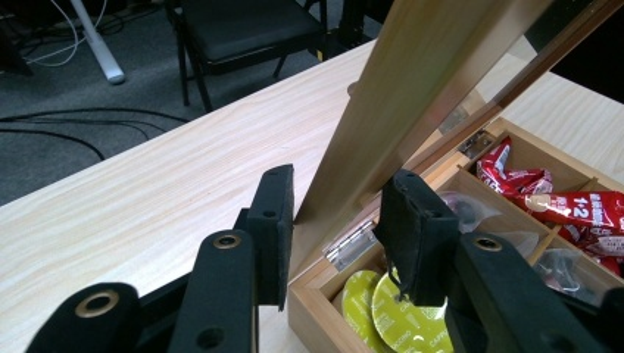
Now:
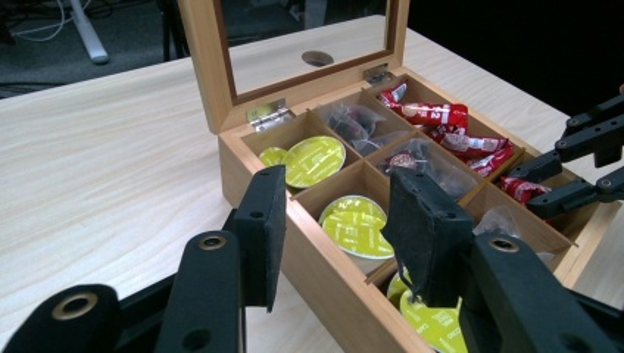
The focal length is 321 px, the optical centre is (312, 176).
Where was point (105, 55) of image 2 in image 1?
[121, 74]
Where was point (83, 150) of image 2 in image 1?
[109, 270]
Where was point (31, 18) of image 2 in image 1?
[47, 42]
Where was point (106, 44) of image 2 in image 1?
[121, 62]
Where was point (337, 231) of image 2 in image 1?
out of view
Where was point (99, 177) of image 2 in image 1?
hidden
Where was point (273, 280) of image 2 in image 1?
on the gripper
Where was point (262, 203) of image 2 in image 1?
on the gripper
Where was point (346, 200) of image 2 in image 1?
out of view
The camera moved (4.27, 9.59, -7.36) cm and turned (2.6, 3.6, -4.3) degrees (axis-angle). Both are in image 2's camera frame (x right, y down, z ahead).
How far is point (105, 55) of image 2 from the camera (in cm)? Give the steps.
Match in image 1: (121, 74)
Lens distortion: small
Corrected for the turn = (121, 74) rotated by (-2.6, -3.6, 4.3) degrees = (104, 71)
Disparity in y = 71 - 55 = 16 px
Pixels from centre = 71 - 176 = -105 px
Depth = (focal length * move down - pixels from centre * move ahead) / disparity = (321 * 9.59 - (-105) * (-7.36)) / 16 = (3078.39 - 772.8) / 16 = 2305.59 / 16 = 144.1 cm
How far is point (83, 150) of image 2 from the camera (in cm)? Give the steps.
Match in image 1: (109, 270)
Lens distortion: small
Corrected for the turn = (109, 270) rotated by (-2.6, -3.6, 4.3) degrees = (69, 273)
Disparity in y = 273 - 150 = 123 px
Pixels from centre = 273 - 176 = 97 px
Depth = (focal length * move down - pixels from centre * move ahead) / disparity = (321 * 9.59 - 97 * (-7.36)) / 123 = (3078.39 - (-713.92)) / 123 = 3792.31 / 123 = 30.8 cm
